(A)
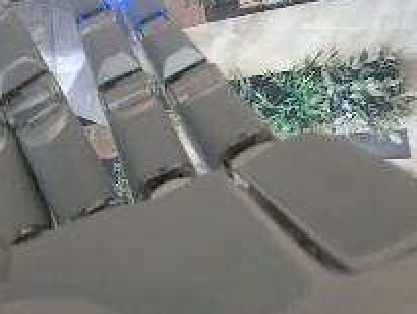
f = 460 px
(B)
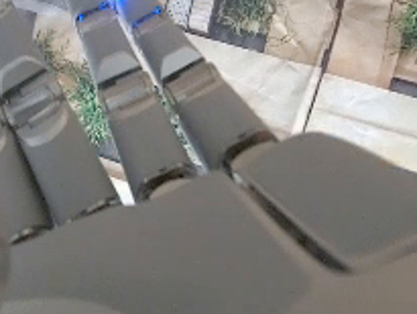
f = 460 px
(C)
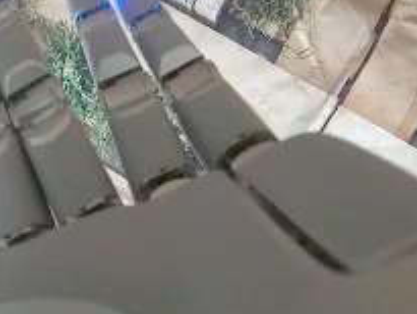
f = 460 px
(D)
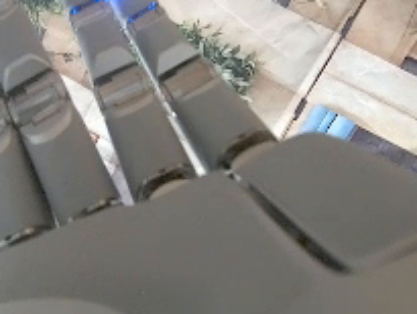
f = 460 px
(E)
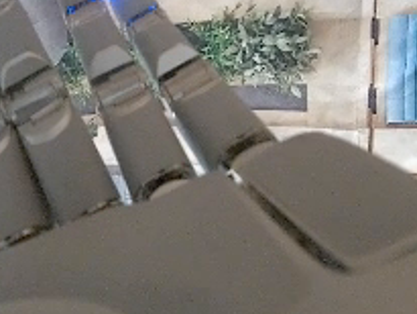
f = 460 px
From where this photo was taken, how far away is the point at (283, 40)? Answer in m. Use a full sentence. Seen from the camera, the point at (283, 40) lies at a depth of 0.602 meters.
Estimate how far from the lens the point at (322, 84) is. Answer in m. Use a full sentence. The camera sees the point at (322, 84) at a depth of 0.606 meters.
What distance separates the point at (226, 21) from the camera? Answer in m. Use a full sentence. The point at (226, 21) appears at a camera distance of 0.597 meters.
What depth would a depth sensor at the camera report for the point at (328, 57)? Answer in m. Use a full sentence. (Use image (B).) The estimated depth of the point at (328, 57) from the camera is 0.621 meters.
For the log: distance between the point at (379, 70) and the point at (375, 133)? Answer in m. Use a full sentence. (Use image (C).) The point at (379, 70) and the point at (375, 133) are 0.060 meters apart.
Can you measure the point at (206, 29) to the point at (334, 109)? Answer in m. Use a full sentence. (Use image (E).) The distance separating the point at (206, 29) and the point at (334, 109) is roughly 0.178 meters.
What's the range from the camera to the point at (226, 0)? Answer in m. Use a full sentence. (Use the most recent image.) The depth of the point at (226, 0) is 0.589 meters.
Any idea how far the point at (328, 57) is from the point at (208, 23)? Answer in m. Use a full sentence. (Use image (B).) In the real scene, the point at (328, 57) and the point at (208, 23) are separated by 0.152 meters, point to point.
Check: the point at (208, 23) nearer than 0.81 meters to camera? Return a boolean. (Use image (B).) true
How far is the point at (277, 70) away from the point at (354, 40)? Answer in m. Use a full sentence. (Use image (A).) Between the point at (277, 70) and the point at (354, 40), the distance is 0.092 meters.
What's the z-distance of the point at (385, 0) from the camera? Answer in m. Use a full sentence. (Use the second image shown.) Relative to the camera, the point at (385, 0) sits at a depth of 0.623 meters.
